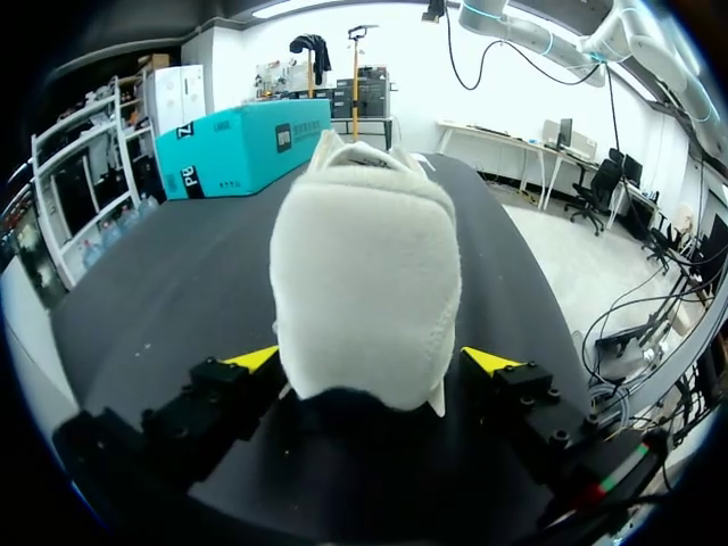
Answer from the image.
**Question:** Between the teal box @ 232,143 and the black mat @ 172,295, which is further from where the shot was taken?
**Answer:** teal box

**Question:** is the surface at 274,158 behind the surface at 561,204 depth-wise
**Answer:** no

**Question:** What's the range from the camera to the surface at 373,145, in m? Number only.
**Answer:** 2.84

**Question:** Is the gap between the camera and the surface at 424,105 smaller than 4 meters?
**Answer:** yes

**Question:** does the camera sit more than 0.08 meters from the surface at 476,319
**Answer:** yes

